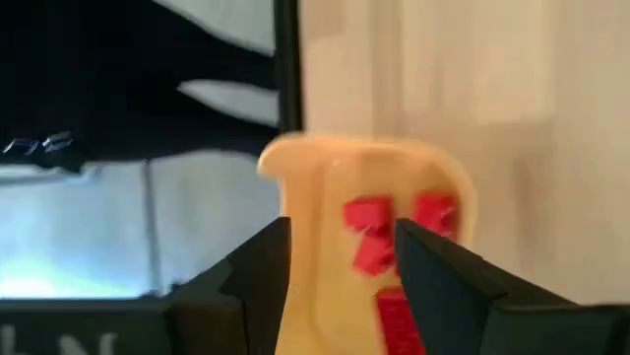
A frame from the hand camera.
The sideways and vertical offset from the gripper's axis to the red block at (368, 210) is 3.0 centimeters to the right and 5.3 centimeters down.
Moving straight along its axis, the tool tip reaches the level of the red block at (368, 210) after 11.8 centimeters.
